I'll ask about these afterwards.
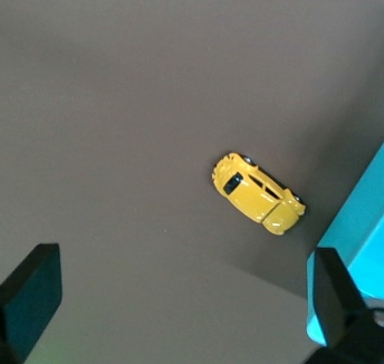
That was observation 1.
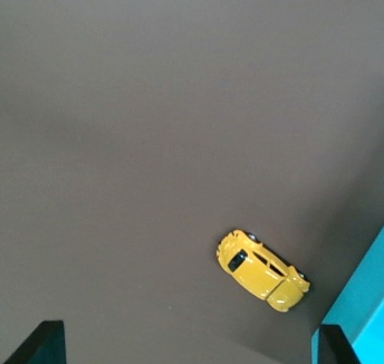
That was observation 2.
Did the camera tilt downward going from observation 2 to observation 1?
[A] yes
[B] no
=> [A] yes
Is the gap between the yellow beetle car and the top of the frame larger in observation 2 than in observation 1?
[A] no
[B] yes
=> [B] yes
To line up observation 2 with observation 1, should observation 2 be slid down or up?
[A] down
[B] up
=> [B] up
